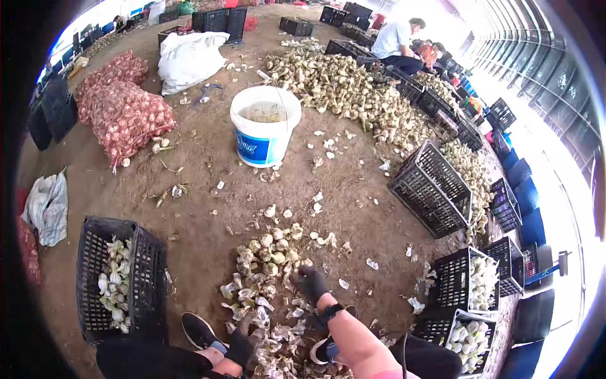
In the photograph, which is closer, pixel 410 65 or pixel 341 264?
pixel 341 264

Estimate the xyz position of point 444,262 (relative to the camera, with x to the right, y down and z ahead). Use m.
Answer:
(0.657, 0.331, 0.763)

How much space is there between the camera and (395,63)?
1.575m

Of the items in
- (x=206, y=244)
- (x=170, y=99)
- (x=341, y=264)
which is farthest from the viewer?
(x=170, y=99)

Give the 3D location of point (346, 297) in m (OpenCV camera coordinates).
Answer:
(0.127, 0.380, 0.644)

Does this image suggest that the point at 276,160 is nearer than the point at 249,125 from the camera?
No

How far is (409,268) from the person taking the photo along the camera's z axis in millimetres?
760

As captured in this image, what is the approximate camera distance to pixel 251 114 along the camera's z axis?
0.757m

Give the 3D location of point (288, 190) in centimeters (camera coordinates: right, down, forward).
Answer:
(-9.4, -2.1, 78.7)

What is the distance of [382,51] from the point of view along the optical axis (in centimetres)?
148.4

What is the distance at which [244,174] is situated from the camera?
0.763 metres

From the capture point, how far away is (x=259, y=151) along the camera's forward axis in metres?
0.703

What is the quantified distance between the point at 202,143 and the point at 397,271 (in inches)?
40.86

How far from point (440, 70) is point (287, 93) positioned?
107.38 inches

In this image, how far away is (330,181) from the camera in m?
0.869

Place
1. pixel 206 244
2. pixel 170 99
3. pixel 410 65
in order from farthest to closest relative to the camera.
1. pixel 410 65
2. pixel 170 99
3. pixel 206 244

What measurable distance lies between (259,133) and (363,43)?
2672mm

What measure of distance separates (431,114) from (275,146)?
177.8 centimetres

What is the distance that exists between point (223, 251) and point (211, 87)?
99.0 cm

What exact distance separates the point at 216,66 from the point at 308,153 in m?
0.920

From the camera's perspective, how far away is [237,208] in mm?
689

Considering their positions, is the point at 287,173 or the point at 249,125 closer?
the point at 249,125

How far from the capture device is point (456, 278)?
0.628 metres
